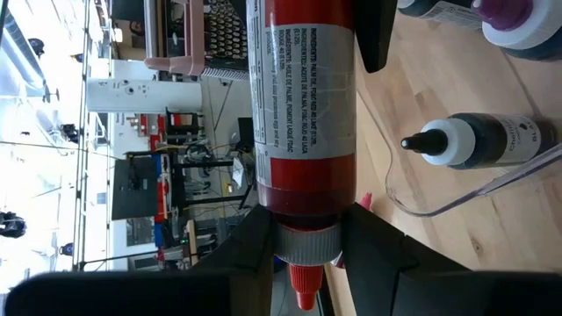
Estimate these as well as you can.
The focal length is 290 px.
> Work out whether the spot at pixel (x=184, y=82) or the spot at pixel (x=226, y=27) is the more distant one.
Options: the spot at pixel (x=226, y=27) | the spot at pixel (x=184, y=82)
the spot at pixel (x=184, y=82)
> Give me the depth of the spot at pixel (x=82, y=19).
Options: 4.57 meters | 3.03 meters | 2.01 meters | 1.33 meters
4.57 meters
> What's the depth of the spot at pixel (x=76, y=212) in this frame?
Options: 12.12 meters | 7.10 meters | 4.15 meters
4.15 meters
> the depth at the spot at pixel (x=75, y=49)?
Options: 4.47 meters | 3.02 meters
4.47 meters
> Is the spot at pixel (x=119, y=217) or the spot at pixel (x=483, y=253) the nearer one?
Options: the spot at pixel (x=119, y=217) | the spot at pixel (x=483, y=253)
the spot at pixel (x=483, y=253)
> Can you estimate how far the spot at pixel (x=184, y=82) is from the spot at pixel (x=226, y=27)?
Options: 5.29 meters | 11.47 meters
5.29 meters
